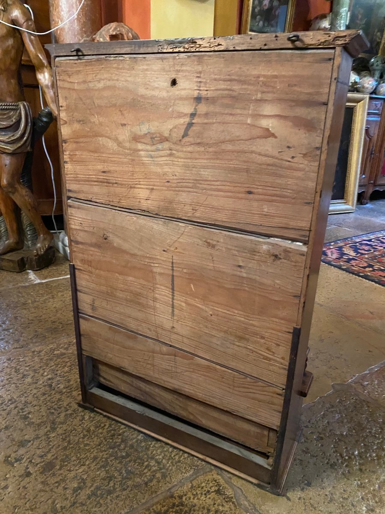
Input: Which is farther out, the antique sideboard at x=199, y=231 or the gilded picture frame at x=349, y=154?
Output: gilded picture frame
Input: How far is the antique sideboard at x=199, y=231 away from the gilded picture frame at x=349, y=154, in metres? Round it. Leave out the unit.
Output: 3.05
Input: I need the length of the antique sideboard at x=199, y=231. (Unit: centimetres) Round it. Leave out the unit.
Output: 91
